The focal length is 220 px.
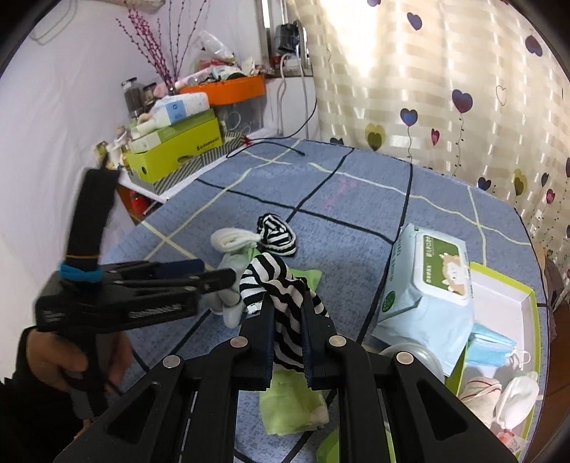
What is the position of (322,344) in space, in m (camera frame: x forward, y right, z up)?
(0.076, 0.015, -0.039)

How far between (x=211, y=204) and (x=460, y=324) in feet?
1.359

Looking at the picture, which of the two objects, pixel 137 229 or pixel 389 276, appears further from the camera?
pixel 137 229

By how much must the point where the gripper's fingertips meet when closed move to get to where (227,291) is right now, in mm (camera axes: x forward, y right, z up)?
(86, -60, -14)

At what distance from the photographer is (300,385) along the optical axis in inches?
5.94

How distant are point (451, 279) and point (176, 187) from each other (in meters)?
0.555

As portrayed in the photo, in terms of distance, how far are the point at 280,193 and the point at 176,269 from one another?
242 mm

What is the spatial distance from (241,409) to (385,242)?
276 mm

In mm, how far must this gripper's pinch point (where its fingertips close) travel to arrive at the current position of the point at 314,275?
132

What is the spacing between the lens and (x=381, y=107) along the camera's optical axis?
1.430 ft

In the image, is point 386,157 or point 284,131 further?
point 284,131

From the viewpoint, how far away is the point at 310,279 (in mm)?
250

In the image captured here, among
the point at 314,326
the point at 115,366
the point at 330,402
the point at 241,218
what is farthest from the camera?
the point at 241,218

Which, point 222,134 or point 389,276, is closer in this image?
point 389,276

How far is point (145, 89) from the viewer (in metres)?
0.727

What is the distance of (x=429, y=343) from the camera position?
147 millimetres

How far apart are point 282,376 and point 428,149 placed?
603mm

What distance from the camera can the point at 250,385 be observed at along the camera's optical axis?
64mm

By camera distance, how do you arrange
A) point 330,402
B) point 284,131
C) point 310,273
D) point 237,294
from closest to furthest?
point 330,402 < point 237,294 < point 310,273 < point 284,131

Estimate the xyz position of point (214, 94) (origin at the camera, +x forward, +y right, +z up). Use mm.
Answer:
(517, -205, 437)

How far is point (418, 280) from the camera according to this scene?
0.166m

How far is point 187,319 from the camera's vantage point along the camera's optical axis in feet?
0.762

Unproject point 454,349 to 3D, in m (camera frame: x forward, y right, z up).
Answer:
(0.136, 0.155, -0.098)

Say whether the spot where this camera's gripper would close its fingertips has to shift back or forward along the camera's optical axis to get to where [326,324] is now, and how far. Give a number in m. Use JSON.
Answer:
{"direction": "back", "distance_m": 0.040}

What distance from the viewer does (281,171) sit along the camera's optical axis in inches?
17.82

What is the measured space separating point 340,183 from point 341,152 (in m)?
0.156

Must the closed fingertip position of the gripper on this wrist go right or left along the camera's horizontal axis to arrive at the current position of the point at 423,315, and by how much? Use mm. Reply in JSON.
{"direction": "right", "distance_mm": 117}
